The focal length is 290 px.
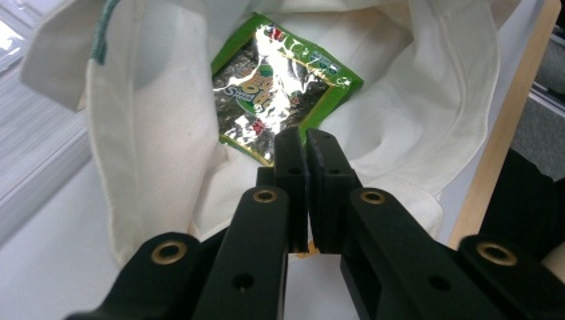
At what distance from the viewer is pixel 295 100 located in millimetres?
232

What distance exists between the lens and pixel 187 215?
0.141m

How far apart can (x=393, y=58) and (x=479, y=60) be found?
0.098 metres

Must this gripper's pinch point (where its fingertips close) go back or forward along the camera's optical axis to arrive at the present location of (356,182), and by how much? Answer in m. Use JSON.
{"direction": "back", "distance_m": 0.022}

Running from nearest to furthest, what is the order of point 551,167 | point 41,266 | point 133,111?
1. point 133,111
2. point 41,266
3. point 551,167

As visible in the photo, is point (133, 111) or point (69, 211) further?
point (69, 211)

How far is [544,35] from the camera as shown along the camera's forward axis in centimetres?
34.5

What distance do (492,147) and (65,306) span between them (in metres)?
0.371

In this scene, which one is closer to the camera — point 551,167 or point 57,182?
point 57,182

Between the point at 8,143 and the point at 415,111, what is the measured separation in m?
0.298

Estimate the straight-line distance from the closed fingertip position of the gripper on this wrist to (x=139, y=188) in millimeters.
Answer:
64

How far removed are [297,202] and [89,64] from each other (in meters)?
0.080

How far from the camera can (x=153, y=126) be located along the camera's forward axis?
0.131 meters

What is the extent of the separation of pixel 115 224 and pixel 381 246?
0.269ft

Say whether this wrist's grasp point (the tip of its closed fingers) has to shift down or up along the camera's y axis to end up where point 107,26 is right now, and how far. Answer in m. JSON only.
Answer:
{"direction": "up", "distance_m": 0.043}

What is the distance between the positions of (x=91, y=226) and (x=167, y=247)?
0.574 ft

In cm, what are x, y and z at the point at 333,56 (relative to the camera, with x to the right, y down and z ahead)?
(4.9, -10.0, 27.8)

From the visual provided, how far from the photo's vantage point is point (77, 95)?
0.473ft

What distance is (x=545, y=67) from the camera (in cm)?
113.6

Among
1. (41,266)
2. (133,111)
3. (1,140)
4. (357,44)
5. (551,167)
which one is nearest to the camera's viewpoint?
(133,111)

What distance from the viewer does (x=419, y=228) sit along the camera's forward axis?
65 millimetres

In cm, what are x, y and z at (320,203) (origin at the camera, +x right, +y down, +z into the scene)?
(1.1, 1.3, 8.6)

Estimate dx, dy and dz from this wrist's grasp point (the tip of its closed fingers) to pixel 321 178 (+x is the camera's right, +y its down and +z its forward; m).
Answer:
(0.007, 0.010, -0.022)

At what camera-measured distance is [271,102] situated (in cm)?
22.9

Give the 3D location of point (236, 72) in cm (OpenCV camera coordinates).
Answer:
(-3.7, -7.1, 23.4)

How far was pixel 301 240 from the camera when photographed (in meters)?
0.090

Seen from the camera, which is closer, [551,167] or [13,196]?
[13,196]
